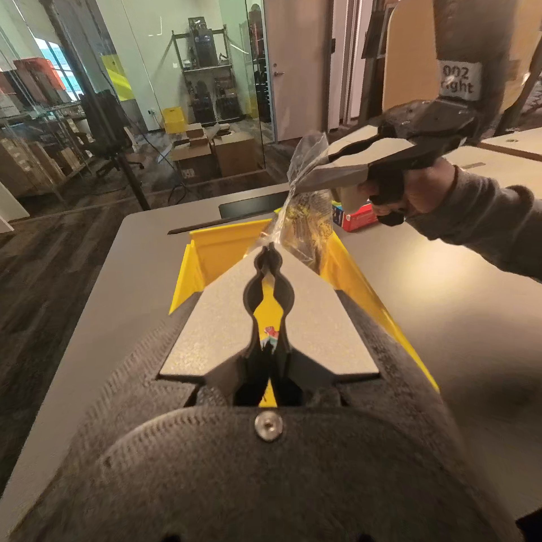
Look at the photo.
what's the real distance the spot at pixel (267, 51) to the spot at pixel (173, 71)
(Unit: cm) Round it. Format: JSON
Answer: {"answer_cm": 194}
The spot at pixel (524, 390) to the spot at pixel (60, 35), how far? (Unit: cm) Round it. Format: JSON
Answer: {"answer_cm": 104}
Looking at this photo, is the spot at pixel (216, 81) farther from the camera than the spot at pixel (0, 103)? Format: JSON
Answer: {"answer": true}
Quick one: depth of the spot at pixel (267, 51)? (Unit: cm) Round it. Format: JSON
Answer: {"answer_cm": 321}
